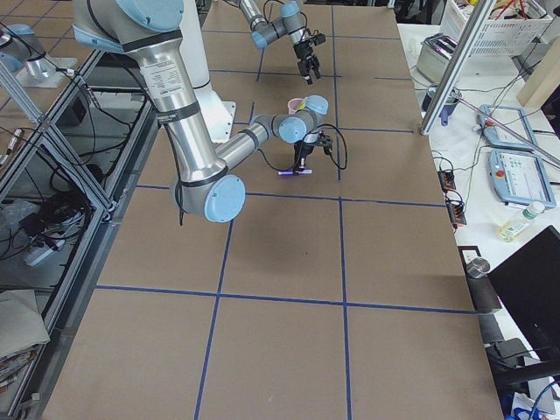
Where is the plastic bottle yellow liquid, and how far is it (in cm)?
(509, 229), 120.7 cm
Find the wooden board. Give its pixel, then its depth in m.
(543, 79), 1.594 m
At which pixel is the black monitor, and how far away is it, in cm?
(526, 285), 86.0 cm
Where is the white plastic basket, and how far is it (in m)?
(512, 27), 1.844 m
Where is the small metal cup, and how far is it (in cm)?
(478, 268), 108.9 cm
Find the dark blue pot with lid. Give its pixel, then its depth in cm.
(450, 108), 165.0 cm
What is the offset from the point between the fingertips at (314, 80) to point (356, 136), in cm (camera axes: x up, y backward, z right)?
-24.3, -1.0, 18.9
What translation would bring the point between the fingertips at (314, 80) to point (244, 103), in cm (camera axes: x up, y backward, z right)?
-6.0, -13.1, -32.5
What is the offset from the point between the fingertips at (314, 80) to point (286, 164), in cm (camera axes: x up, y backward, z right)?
-38.6, 10.4, -12.7
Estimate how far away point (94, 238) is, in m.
2.02
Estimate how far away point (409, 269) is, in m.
1.08
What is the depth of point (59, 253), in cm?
190.0
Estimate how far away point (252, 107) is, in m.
1.55
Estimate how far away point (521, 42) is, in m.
1.92
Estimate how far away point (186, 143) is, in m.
0.70
